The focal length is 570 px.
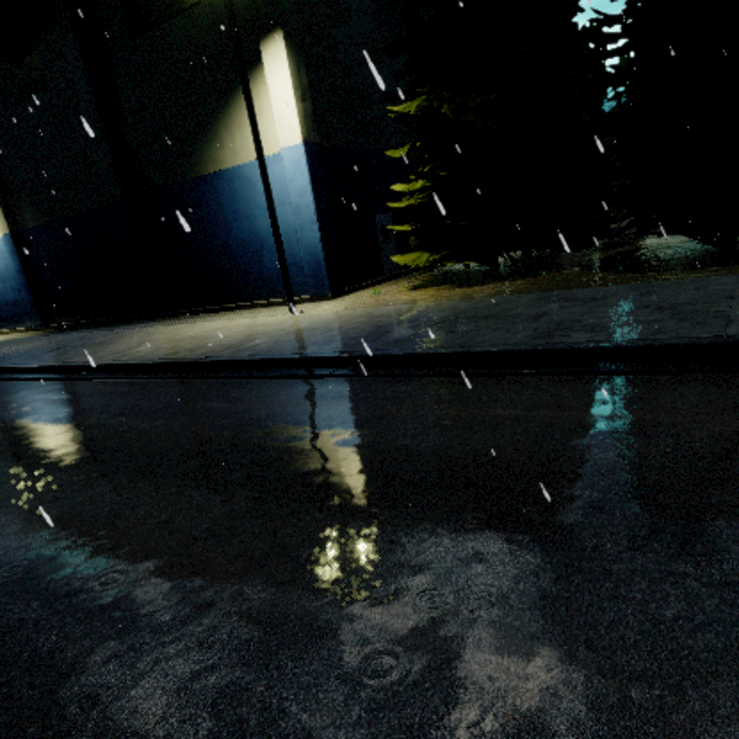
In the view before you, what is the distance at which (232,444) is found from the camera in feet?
23.7

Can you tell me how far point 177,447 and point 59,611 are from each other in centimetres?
350

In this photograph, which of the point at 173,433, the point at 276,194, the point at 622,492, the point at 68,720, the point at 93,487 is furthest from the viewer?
the point at 276,194

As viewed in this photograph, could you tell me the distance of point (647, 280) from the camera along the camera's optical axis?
1330 cm

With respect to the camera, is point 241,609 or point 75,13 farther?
point 75,13

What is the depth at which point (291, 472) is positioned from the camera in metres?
5.95

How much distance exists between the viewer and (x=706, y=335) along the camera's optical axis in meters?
7.43

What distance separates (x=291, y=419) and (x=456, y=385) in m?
2.37

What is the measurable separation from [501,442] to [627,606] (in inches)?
107

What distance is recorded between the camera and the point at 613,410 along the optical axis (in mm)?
6153

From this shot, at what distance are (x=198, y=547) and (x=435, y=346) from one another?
585cm

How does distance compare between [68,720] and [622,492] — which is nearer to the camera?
[68,720]

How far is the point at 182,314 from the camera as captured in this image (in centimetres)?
2561

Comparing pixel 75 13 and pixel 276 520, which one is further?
pixel 75 13

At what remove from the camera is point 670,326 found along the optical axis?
819 cm

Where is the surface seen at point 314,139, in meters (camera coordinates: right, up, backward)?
(-1.90, 7.72, -20.52)

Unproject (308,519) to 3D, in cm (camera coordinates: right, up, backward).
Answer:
(-53, -132, -484)

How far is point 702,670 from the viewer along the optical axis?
8.61 feet

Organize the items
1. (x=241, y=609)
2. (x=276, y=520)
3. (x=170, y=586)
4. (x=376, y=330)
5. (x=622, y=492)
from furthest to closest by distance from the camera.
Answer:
(x=376, y=330) > (x=276, y=520) > (x=622, y=492) > (x=170, y=586) > (x=241, y=609)

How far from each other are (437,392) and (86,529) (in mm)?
4643

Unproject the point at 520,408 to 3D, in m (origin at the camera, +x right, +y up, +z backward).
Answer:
(1.78, -0.49, -6.70)

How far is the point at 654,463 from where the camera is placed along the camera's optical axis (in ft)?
15.7

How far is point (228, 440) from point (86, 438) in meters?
2.83
